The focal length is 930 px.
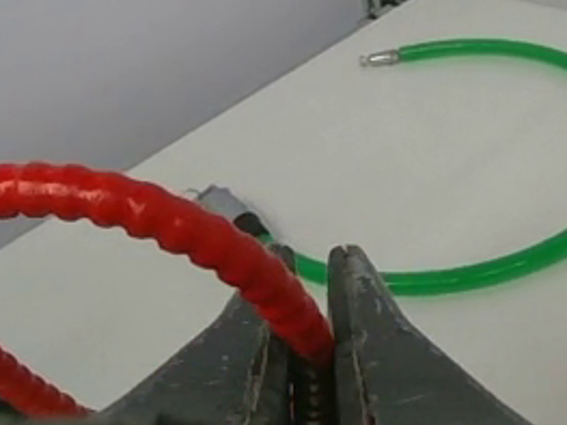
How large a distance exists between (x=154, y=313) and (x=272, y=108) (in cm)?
23.4

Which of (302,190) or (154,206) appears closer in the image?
(154,206)

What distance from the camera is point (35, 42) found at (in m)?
0.713

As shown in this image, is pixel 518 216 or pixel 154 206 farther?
pixel 518 216

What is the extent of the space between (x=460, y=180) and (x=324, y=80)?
198 millimetres

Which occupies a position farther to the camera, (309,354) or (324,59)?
(324,59)

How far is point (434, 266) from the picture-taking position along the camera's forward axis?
1.733 ft

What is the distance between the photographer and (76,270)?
0.622 meters

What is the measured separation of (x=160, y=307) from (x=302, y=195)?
0.410ft

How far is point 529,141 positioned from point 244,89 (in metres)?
0.324

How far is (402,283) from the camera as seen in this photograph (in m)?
0.515

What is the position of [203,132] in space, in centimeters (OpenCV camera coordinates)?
(-6.1, -6.3, 72.8)

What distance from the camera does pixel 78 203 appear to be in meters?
0.093

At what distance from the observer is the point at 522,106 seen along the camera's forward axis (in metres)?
0.638

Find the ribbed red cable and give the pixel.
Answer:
(42,195)

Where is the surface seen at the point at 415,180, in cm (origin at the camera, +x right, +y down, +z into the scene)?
(8.6, -2.2, 60.2)

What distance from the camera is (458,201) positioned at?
1.879 feet

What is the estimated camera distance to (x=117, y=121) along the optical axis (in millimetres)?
781
